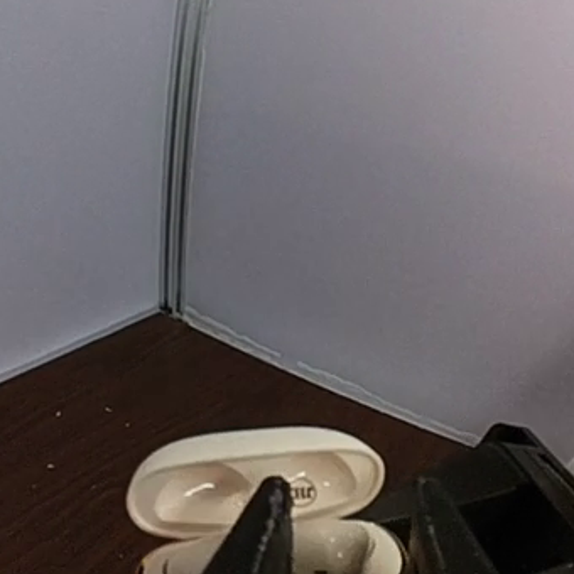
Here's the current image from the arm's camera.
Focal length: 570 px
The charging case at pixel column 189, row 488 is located 3.4 cm from the end effector's fingertips.
